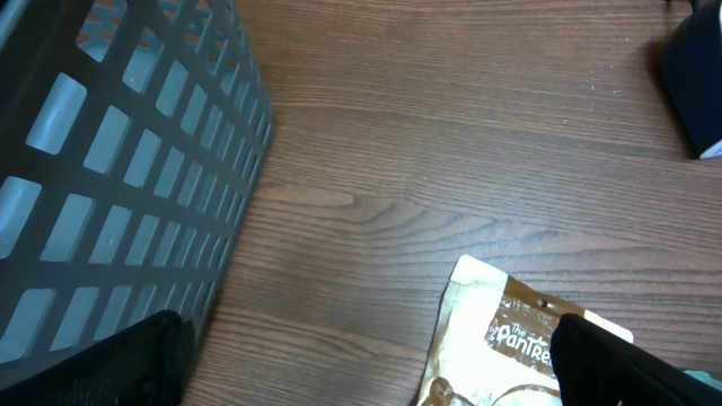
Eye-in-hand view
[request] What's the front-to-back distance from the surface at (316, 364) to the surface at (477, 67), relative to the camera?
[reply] 5.1 cm
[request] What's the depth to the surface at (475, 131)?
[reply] 35.5 cm
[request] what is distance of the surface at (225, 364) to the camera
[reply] 32.5 cm
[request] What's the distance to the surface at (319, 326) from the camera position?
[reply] 32.6 cm
